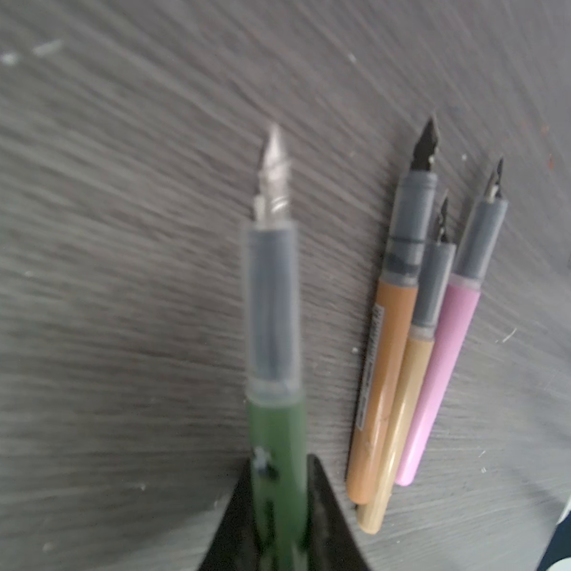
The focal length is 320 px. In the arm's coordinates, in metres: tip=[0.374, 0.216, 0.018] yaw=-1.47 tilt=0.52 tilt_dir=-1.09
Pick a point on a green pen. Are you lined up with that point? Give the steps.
Green pen: pixel (275, 546)
Spot straight below the gripper: (273, 454)
Error right in the picture ≈ -0.013 m
Error up in the picture ≈ 0.006 m (as if seen from straight overhead; perspective puts the point's pixel below the landing spot)
Picture right, in the arm's axes = (cos(yaw), sin(yaw)) = (cos(-1.47), sin(-1.47)) = (0.101, -0.995)
Picture up, in the arm's axes = (-sin(yaw), cos(yaw)) = (0.995, 0.101)
Move = error right × picture right + error up × picture up = -0.013 × (0.101, -0.995) + 0.006 × (0.995, 0.101) = (0.005, 0.014) m
New position = tip + move = (0.374, 0.216) + (0.005, 0.014) = (0.379, 0.230) m
Length of the move = √(0.005² + 0.014²) = 0.015 m
Lined up (within 0.02 m)? 0.015 < 0.02, so yes
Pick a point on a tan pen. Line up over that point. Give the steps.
Tan pen: pixel (415, 195)
Spot straight below the gripper: (273, 454)
Error right in the picture ≈ 0.041 m
Error up in the picture ≈ 0.073 m
Picture right, in the arm's axes = (cos(yaw), sin(yaw)) = (cos(-1.47), sin(-1.47)) = (0.101, -0.995)
Picture up, in the arm's axes = (-sin(yaw), cos(yaw)) = (0.995, 0.101)
Move = error right × picture right + error up × picture up = 0.041 × (0.101, -0.995) + 0.073 × (0.995, 0.101) = (0.077, -0.033) m
New position = tip + move = (0.374, 0.216) + (0.077, -0.033) = (0.451, 0.183) m
Length of the move = √(0.077² + (-0.033)²) = 0.084 m
Lined up before the move (within 0.02 m)? 0.084 ≥ 0.02, so no
